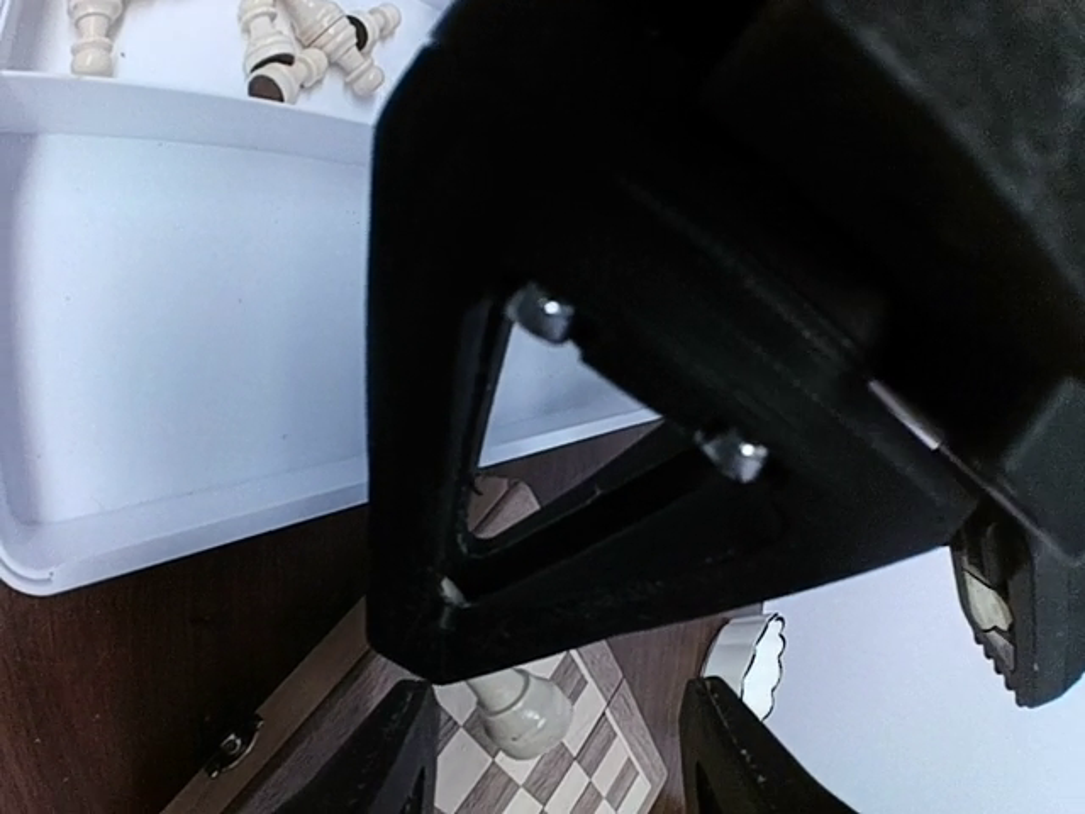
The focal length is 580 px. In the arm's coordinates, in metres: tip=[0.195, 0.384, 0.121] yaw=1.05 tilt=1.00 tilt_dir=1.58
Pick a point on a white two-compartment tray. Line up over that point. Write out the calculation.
White two-compartment tray: pixel (182, 216)
Where the gripper would land: (559, 710)
Error right in the image ≈ -0.032 m
Error up in the image ≈ 0.108 m
Image right, in the arm's axes = (cos(yaw), sin(yaw)) = (cos(1.05), sin(1.05)) = (0.498, 0.867)
Image up, in the arm's axes = (-sin(yaw), cos(yaw)) = (-0.867, 0.498)
Move = error right × image right + error up × image up = -0.032 × (0.498, 0.867) + 0.108 × (-0.867, 0.498) = (-0.110, 0.026) m
Goal = tip + move = (0.195, 0.384) + (-0.110, 0.026) = (0.085, 0.410) m
Length of the move = √((-0.110)² + 0.026²) = 0.113 m
Already lined up (within 0.02 m)? 0.113 ≥ 0.02, so no
